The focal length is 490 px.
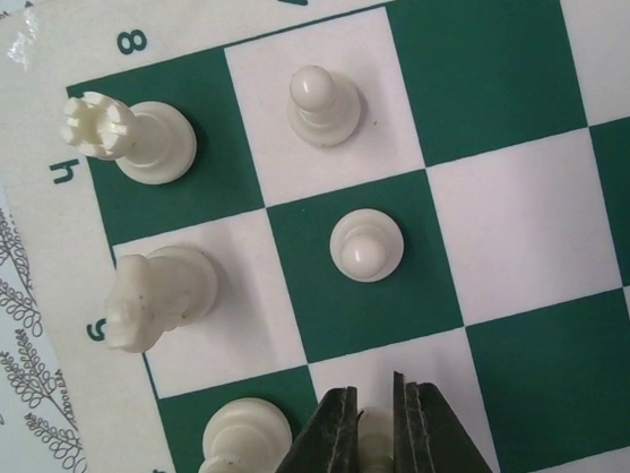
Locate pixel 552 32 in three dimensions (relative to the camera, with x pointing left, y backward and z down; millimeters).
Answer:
(-52, -101, -45)

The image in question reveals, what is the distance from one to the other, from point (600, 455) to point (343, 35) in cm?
11.2

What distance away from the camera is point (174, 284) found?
10.0cm

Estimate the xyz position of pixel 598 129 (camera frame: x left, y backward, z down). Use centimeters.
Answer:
(-6.3, -10.0, -2.4)

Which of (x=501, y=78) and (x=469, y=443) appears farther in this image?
(x=501, y=78)

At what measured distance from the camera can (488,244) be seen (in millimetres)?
105

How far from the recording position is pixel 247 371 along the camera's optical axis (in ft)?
0.376

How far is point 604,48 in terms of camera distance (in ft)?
0.324

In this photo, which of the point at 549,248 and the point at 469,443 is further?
the point at 549,248

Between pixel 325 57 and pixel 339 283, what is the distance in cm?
5.1

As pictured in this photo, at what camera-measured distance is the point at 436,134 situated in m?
0.106

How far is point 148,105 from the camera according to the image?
109 mm

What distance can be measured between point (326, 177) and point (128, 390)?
0.068 m

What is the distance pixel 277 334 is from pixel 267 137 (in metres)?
0.045

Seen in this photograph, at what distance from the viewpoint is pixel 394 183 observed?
0.108 m

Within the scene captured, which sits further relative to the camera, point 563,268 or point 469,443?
point 563,268

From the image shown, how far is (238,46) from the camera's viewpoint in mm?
111

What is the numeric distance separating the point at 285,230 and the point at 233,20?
4.8cm

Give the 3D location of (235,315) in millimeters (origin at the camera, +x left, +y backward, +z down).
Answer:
(18, -114, 18)

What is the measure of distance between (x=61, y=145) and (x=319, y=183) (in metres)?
0.060

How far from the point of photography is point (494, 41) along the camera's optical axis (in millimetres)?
103
